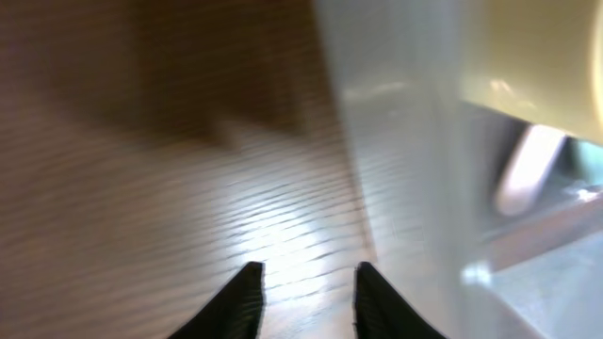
How far left or right of the fingertips is the container at (x=405, y=169)? [inches] Answer in JSON. Positive means right.
Answer: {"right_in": 2.1}
Tell me the along-axis distance from the gripper's tips to the container at (x=405, y=169). [inches] Answer in JSON.
Answer: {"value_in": 2.8}
